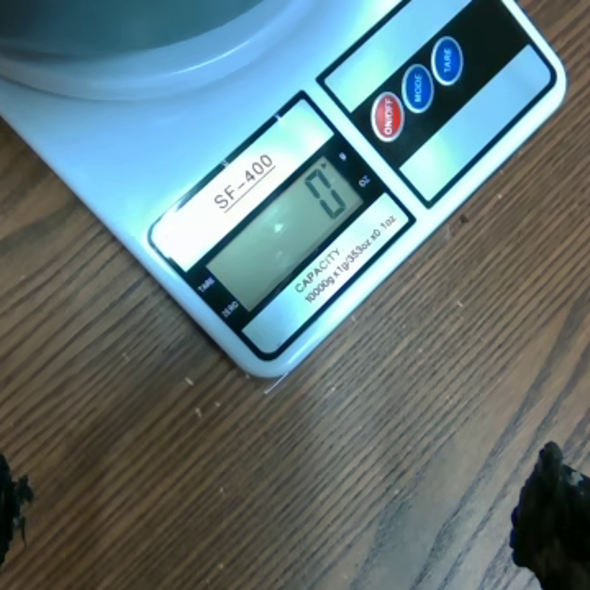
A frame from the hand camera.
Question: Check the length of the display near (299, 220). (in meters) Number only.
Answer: 0.050

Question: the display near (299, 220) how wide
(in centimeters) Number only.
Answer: 2.0

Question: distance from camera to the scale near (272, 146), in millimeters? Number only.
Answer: 165

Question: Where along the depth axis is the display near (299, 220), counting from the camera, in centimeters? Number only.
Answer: 16.6

